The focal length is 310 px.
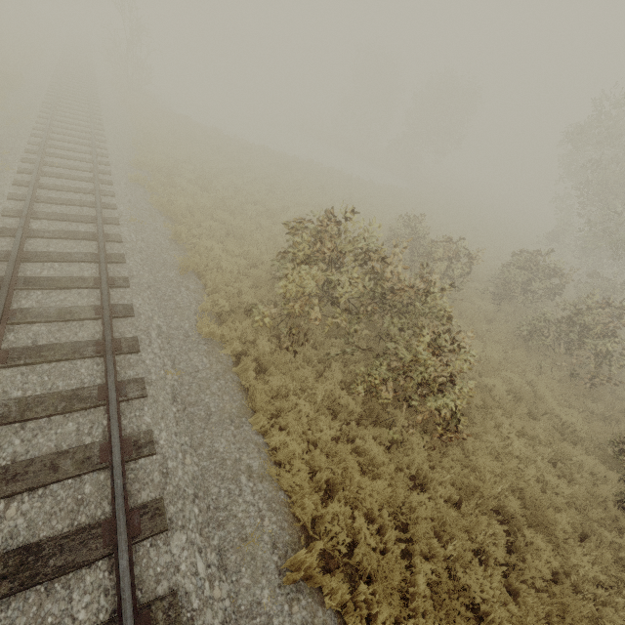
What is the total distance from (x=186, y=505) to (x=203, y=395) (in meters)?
1.90

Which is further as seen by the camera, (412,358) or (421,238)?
(421,238)

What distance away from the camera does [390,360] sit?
7.19 m

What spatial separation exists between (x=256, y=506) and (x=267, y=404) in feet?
6.56

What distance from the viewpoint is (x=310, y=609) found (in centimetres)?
389

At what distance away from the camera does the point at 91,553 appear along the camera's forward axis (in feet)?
11.5

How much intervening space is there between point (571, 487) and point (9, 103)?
25973mm

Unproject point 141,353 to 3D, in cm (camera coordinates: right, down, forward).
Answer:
(-321, 76, 586)

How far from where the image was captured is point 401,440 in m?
6.61

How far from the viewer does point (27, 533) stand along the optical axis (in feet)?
11.5

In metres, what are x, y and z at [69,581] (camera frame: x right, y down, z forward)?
(-2.58, 2.86, 3.32)

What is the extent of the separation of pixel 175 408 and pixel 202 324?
6.85 ft

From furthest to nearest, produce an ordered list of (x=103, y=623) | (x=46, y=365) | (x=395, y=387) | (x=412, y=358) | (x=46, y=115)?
(x=46, y=115) → (x=395, y=387) → (x=412, y=358) → (x=46, y=365) → (x=103, y=623)

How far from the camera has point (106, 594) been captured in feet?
10.9

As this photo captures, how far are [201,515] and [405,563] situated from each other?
3.21 metres

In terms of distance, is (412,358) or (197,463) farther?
(412,358)

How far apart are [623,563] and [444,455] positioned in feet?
11.8

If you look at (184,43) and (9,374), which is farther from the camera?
(184,43)

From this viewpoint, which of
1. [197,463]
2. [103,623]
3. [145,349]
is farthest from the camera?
[145,349]

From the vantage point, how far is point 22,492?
3.76m

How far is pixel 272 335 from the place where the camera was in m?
8.30
